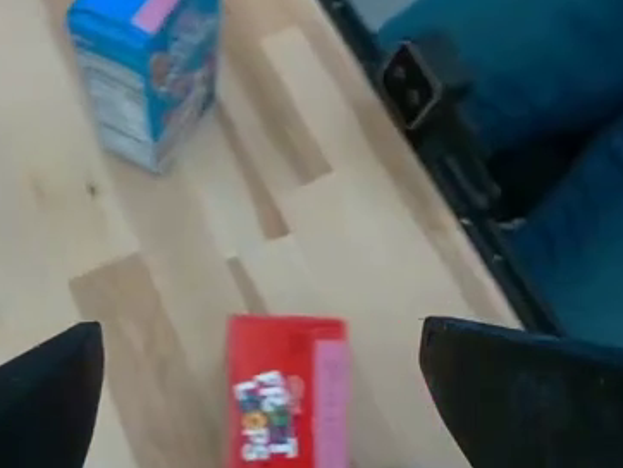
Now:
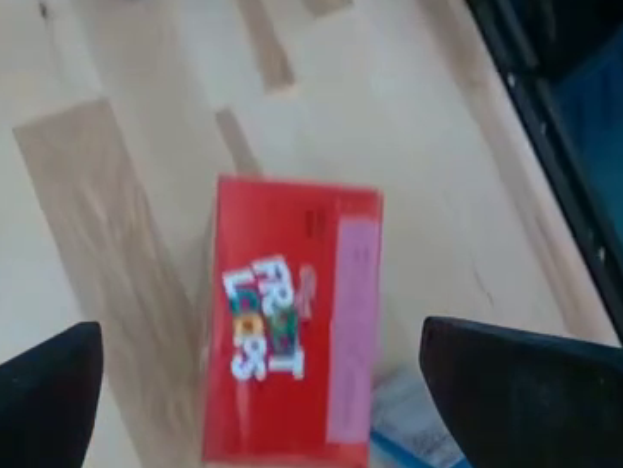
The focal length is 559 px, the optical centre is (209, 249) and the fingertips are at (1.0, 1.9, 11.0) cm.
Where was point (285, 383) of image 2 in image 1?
[282, 461]
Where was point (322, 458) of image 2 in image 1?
out of view
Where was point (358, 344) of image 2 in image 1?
[335, 431]
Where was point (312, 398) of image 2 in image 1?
out of view
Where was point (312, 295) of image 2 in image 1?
[300, 395]
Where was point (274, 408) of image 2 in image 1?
out of view
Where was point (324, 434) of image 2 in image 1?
out of view
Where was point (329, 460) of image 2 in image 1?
out of view
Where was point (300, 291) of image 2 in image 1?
[290, 393]
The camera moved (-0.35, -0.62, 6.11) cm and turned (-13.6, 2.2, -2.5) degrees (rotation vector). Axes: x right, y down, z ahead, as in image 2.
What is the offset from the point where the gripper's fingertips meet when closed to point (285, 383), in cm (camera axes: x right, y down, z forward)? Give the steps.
Match in image 1: (282, 461)
Lens distortion: small
Corrected for the turn = (282, 461) rotated by (13.6, -2.2, 2.5) degrees = (251, 321)
Parallax in y = 321 - 383 = -62 px
Pixels from centre = 321 - 249 = 72 px
Depth = (focal length · move down - pixels from centre · move ahead) / parallax = (559 · (-0.62) - 72 · 6.11) / (-62) = (-346.58 - 439.92) / (-62) = -786.5 / (-62) = 12.7 cm
Right of the camera = (x - centre x) · depth / focal length = (285 - 209) · 12.7 / 559 = 1.7 cm
Down from the camera = (y - centre y) · depth / focal length = (383 - 249) · 12.7 / 559 = 3.0 cm
Offset = (right, down, depth) - fingertips = (1.7, 3.0, 12.7) - (1.0, 1.9, 11.0) = (0.7, 1.1, 1.7) cm
Between the fingers? maybe
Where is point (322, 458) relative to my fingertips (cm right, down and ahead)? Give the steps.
Match in image 1: out of view, so can't triangulate
Depth by eye ≈ 13.5 cm
Right of the camera = (x - centre x) · depth / focal length = (322 - 209) · 13.5 / 559 = 2.7 cm
Down from the camera = (y - centre y) · depth / focal length = (458 - 249) · 13.5 / 559 = 5.0 cm
Offset = (right, down, depth) - fingertips = (2.7, 5.0, 13.5) - (1.0, 1.9, 11.0) = (1.7, 3.1, 2.5) cm
Between the fingers? no
